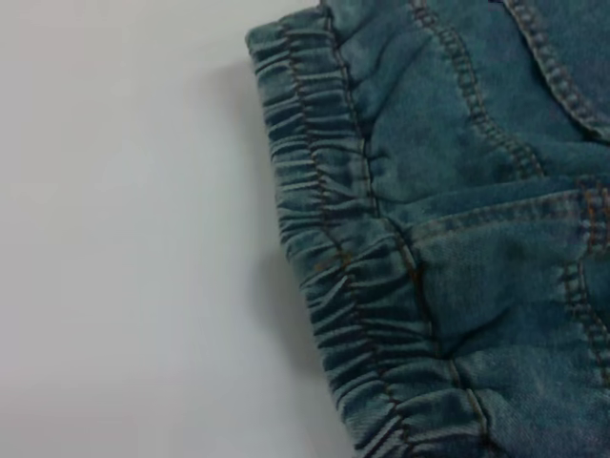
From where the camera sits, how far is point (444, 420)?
213 millimetres

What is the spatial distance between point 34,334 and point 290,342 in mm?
111

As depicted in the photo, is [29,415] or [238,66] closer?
[29,415]

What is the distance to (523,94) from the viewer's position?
10.92 inches

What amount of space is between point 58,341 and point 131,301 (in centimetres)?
3.4

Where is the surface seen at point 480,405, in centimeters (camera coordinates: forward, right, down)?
(21.3, 6.6, 6.3)

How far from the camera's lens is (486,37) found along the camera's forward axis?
0.946 feet

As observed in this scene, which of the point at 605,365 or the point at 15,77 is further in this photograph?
the point at 15,77

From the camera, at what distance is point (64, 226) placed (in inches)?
10.81

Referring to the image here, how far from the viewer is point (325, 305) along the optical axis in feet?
0.782

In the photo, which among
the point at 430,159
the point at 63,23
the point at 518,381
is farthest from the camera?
the point at 63,23

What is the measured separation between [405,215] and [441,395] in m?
0.076

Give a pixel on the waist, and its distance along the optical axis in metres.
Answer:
(324, 219), 0.258 metres

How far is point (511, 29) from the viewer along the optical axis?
0.290 meters

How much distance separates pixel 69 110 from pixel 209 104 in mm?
73

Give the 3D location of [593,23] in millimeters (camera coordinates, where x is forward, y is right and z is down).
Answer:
(290, 146, -103)

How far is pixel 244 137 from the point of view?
11.38 inches

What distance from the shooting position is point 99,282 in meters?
0.261
